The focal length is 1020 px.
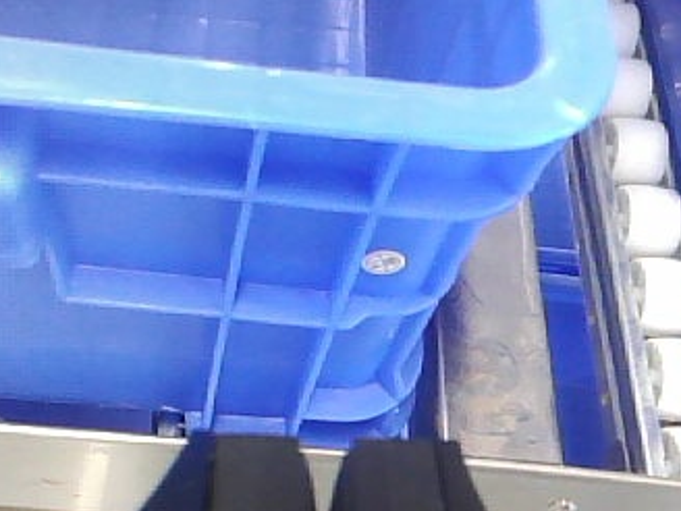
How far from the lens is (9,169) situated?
19.1 centimetres

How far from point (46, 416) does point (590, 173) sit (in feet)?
0.804

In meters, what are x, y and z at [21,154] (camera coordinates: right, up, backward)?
(-0.060, 0.019, -0.192)

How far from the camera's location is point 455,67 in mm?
269

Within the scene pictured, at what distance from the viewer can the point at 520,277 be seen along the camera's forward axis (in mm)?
354

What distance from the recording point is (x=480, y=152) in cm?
21.0

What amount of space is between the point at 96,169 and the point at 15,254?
0.079ft

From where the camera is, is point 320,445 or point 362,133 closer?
point 362,133

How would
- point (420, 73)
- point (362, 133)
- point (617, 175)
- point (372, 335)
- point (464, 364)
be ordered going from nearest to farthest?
1. point (362, 133)
2. point (372, 335)
3. point (420, 73)
4. point (464, 364)
5. point (617, 175)

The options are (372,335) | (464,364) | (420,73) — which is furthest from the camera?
(464,364)

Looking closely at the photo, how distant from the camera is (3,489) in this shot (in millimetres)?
319

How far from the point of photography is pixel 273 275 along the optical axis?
0.813ft

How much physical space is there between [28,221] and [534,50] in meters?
0.106

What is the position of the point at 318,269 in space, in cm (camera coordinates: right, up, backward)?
(-0.5, -0.3, -24.6)

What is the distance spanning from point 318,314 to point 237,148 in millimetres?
65

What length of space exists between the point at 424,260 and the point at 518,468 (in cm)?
10.3

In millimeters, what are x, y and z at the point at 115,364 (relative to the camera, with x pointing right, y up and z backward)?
(-63, -31, -285)

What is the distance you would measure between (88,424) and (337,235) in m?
0.129

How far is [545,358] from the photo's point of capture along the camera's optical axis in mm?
341

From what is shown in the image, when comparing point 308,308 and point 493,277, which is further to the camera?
point 493,277

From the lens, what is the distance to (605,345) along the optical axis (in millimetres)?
399

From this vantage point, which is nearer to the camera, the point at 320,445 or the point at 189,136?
the point at 189,136

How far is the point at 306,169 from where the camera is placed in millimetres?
204
